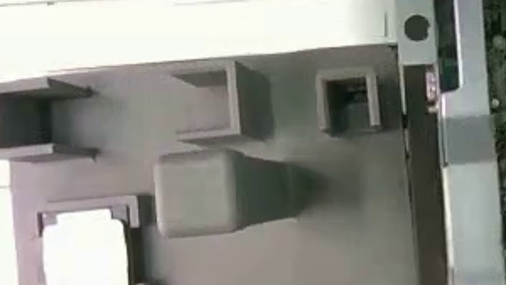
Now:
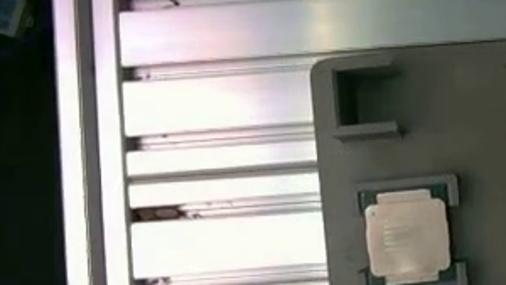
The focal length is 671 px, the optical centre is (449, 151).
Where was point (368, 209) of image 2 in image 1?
[47, 230]
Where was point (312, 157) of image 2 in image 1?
[8, 179]
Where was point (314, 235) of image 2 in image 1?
[9, 254]
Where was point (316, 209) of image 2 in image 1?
[12, 229]
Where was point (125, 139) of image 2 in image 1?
out of view
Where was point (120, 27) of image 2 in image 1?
out of view
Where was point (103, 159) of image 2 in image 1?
out of view
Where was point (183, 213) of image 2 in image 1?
out of view
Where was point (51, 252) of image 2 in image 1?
out of view
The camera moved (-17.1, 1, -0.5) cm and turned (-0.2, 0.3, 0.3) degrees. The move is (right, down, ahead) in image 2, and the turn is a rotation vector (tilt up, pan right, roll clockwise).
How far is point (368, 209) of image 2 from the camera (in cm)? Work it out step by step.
In image 1: (47, 230)
Lens distortion: too large to triangulate
Estimated depth ~ 35.3 cm
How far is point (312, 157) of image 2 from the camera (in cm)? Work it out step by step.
In image 1: (8, 179)
Lens distortion: too large to triangulate
Estimated depth ~ 37.5 cm
